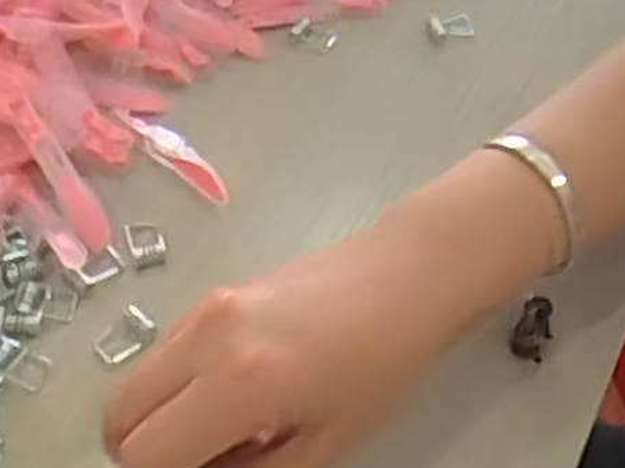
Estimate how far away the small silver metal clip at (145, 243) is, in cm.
41.5
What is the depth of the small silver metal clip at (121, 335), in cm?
38.1
